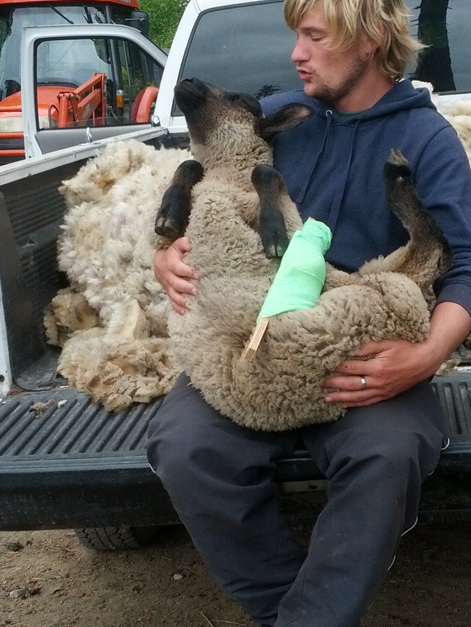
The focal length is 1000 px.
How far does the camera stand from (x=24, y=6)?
11.7 m

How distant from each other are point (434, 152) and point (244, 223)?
0.52 m

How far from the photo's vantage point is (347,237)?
2618 mm

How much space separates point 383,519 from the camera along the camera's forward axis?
2175 millimetres

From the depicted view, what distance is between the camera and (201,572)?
3693 mm

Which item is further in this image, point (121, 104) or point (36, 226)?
point (121, 104)

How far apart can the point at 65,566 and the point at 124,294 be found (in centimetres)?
115

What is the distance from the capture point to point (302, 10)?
256 centimetres

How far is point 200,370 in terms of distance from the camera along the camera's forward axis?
241 centimetres

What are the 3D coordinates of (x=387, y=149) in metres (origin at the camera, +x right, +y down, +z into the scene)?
(0.40, -0.43, 2.60)

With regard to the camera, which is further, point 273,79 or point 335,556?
point 273,79

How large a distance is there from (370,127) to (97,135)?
267 cm

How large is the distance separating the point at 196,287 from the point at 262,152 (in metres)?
0.45

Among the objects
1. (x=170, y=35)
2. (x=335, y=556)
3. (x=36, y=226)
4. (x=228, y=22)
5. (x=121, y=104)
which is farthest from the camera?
(x=170, y=35)

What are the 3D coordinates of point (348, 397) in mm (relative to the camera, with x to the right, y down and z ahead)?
(257, 189, 2262)

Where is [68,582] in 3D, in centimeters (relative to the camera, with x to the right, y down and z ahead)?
(-60, 97, 369)

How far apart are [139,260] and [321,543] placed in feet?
4.76

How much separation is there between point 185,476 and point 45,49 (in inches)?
338

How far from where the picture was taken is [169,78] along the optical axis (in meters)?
4.73

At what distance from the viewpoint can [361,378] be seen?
2.25 metres

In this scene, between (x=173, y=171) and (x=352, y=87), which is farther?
(x=173, y=171)

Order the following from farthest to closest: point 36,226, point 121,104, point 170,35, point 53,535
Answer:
point 170,35 > point 121,104 > point 53,535 > point 36,226

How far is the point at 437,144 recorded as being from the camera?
101 inches
